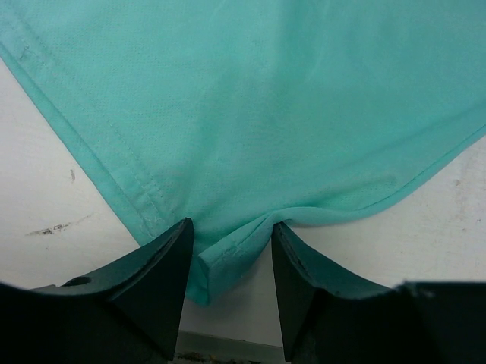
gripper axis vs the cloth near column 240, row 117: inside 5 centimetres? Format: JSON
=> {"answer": true}
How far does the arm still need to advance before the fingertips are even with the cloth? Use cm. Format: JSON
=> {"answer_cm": 4.3}
